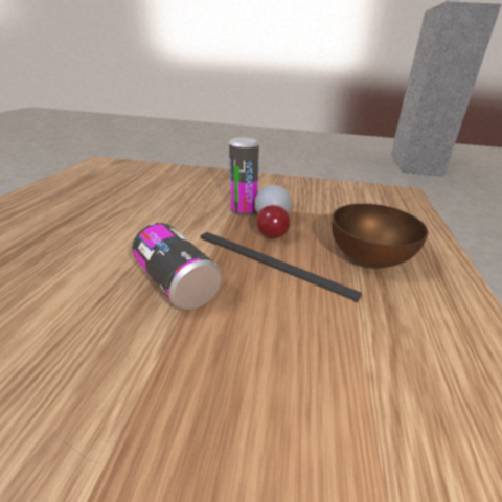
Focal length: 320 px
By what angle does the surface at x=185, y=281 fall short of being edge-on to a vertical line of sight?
1°
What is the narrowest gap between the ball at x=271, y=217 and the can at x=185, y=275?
4.8 inches
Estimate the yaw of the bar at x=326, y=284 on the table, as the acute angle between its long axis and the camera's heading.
54°
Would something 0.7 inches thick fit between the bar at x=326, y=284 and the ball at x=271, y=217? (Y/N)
Y
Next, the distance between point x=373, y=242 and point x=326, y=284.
6.0 inches
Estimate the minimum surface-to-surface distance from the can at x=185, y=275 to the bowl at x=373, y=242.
6.9 inches
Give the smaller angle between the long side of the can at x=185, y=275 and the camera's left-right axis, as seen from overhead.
54°
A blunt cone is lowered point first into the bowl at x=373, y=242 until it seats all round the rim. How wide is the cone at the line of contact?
5.3 inches
